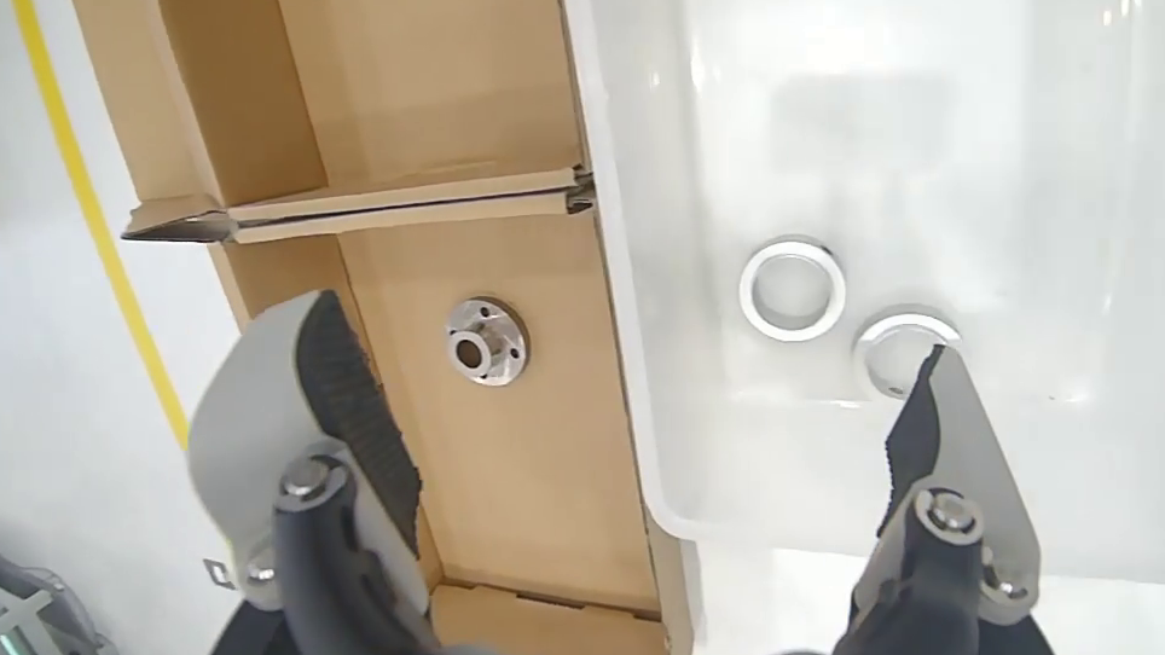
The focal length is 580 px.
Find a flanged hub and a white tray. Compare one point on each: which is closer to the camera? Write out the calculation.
Flanged hub: at (488, 338), depth ≈ 33.6 cm
White tray: at (967, 39), depth ≈ 22.2 cm
Compare the depths: 22.2 < 33.6
Closer to the camera: white tray
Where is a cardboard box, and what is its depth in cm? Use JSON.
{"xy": [277, 39], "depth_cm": 32.8}
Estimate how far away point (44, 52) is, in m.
1.37
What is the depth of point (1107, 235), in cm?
22.9
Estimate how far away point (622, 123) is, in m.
0.20
